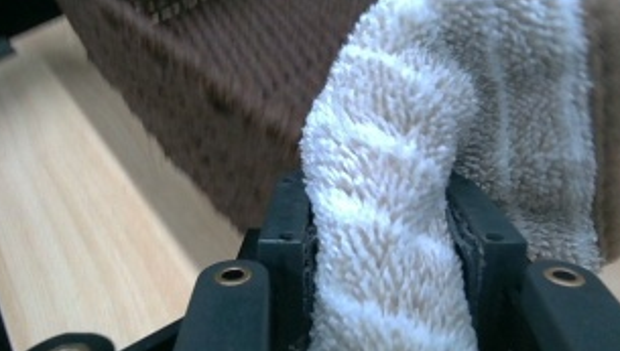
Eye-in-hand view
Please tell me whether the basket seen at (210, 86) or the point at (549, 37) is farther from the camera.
basket seen at (210, 86)
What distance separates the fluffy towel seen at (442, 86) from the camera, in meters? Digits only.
0.086
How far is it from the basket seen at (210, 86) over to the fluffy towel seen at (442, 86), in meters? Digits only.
0.094
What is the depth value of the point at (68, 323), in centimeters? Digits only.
23.6
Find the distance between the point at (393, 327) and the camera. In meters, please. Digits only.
0.072
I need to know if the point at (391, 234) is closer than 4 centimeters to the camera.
no
